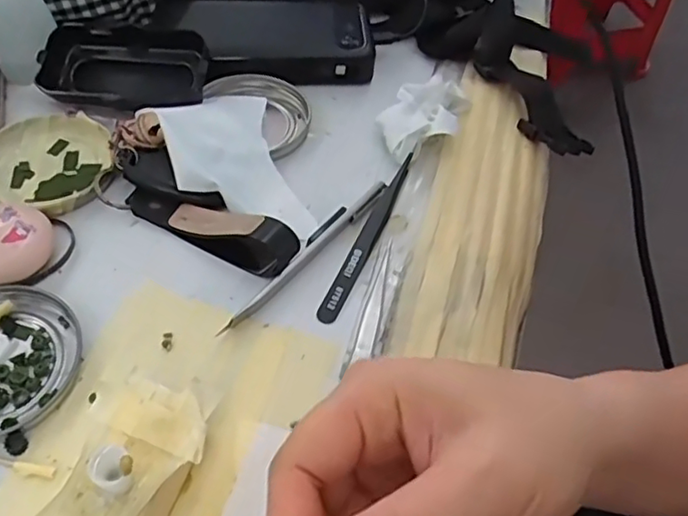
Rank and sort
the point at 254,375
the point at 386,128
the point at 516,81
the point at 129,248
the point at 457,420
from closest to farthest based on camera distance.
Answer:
the point at 457,420, the point at 254,375, the point at 129,248, the point at 386,128, the point at 516,81

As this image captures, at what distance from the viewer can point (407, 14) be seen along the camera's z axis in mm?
478

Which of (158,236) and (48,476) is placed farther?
(158,236)

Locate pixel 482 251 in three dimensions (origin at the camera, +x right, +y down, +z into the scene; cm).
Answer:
(7.5, -0.4, 33.6)

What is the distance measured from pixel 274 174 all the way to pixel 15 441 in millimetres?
197

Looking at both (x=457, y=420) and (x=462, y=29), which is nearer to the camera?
(x=457, y=420)

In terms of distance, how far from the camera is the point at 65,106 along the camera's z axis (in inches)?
15.04

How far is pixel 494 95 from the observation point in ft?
1.376

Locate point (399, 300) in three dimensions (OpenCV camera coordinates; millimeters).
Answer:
(29, 22, 318)

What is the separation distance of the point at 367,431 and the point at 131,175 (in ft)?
0.713

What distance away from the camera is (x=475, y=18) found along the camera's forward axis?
1.507ft

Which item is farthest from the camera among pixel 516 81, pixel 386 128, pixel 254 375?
pixel 516 81

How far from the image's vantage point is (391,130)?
1.254ft

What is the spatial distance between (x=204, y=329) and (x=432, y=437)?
0.147 meters

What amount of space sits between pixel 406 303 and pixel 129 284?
145 mm

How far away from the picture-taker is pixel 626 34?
1.735 meters

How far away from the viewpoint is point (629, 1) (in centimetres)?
210.6

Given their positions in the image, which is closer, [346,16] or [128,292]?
[128,292]

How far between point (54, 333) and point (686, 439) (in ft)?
0.932

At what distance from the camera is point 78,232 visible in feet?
1.080

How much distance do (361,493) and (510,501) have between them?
5.6 centimetres

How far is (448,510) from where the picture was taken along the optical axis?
16.9 cm

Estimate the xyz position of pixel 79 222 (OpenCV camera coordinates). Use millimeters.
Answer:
(-149, -20, 332)
